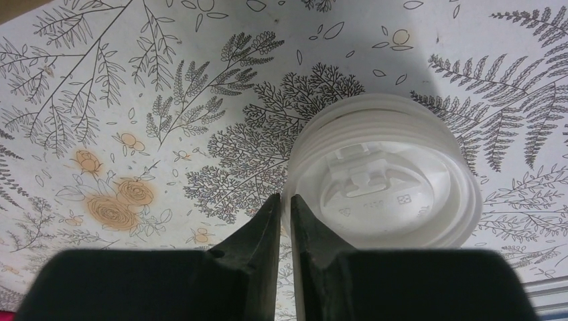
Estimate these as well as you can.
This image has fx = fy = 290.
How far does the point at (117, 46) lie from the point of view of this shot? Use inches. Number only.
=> 6.0
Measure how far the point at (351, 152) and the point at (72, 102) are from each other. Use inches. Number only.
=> 6.8
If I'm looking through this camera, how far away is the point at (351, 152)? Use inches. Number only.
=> 5.7
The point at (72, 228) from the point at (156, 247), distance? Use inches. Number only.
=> 3.1
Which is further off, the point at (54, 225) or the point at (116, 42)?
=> point at (54, 225)
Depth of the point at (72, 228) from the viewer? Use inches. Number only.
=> 10.4
